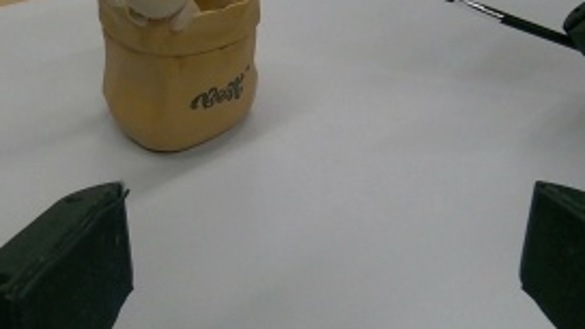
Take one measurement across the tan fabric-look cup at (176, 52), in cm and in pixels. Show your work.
Real span ≈ 7.4 cm
Opposite edges: (106, 57), (254, 47)
Span in the image = √((254 − 106)² + (57 − 47)²) = 148 px
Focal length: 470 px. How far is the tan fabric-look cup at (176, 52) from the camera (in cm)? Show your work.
Depth = focal length × real span / span in the image = 470 × 7.4 / 148 = 23.5 cm
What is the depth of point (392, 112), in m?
0.30
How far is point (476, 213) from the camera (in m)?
0.24
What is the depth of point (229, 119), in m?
0.26
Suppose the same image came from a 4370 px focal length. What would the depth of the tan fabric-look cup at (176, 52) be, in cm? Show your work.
Depth = focal length × real span / span in the image = 4370 × 7.4 / 148 = 218.5 cm
